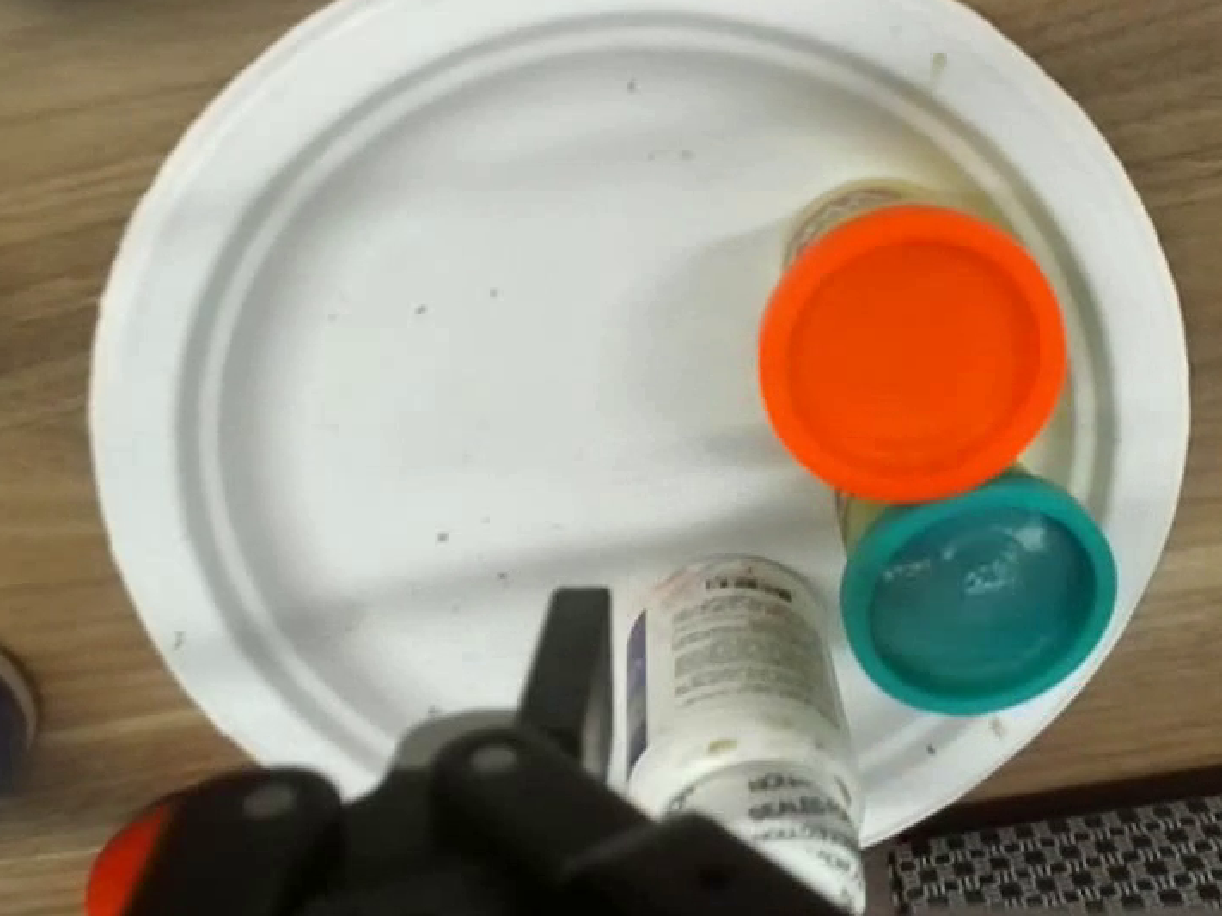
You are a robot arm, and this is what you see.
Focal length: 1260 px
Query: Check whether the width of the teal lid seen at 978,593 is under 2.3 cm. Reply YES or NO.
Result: NO
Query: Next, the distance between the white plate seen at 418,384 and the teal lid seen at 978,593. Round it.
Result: about 12 cm
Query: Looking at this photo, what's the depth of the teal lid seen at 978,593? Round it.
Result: about 24 cm
